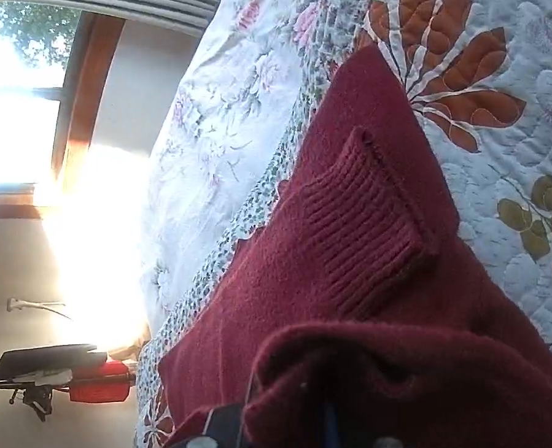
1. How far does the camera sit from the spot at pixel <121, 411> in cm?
228.2 cm
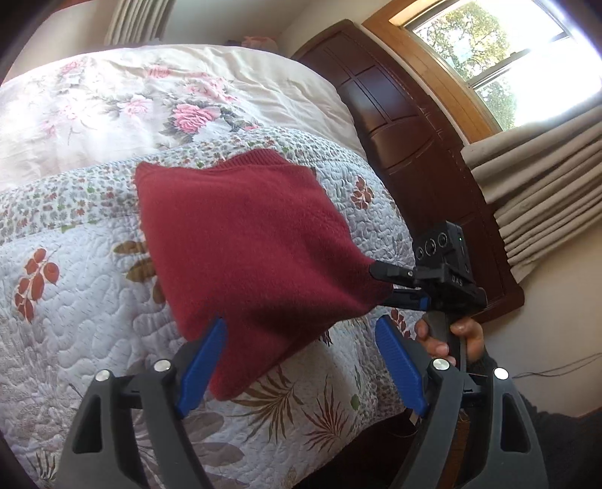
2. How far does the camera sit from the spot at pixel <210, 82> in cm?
56.6 cm
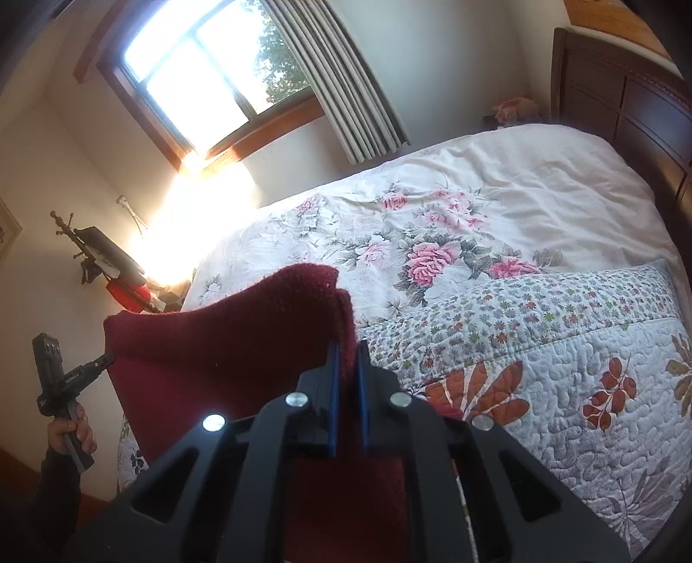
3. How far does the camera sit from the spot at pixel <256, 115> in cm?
150.6 cm
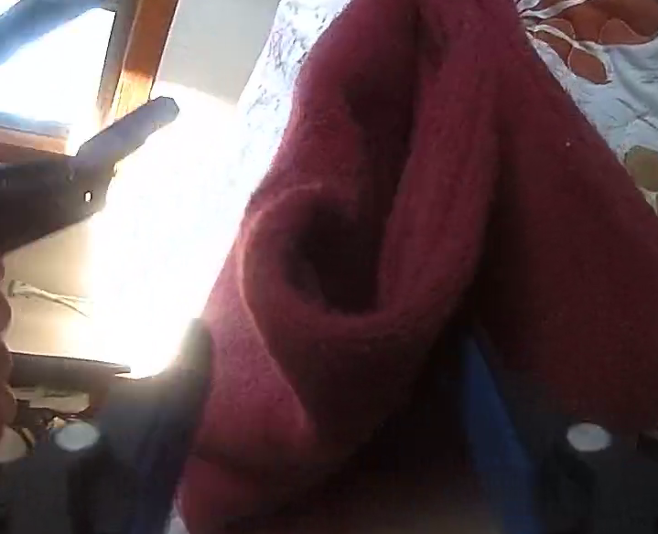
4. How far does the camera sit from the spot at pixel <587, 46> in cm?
20.5 cm
